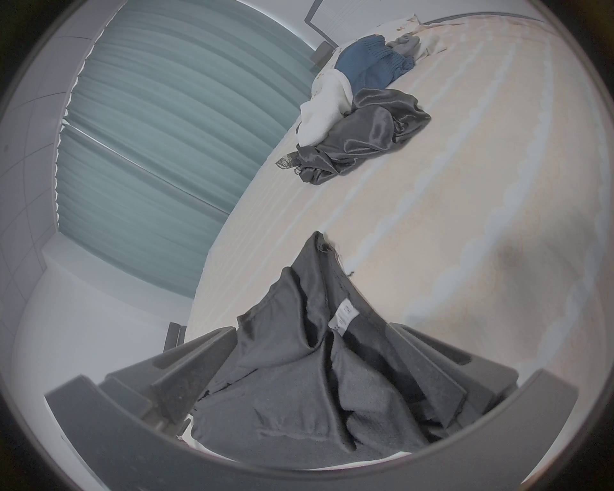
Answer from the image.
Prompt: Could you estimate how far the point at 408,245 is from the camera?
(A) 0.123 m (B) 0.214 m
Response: A

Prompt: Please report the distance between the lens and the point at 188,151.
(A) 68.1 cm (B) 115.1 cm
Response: B

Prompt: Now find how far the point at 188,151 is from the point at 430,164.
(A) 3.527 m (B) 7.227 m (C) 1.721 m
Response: C

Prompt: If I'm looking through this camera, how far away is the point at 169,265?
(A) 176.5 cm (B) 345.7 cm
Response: A

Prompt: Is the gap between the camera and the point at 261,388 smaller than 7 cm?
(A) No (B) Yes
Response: A

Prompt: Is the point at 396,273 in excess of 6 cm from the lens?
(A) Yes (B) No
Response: A

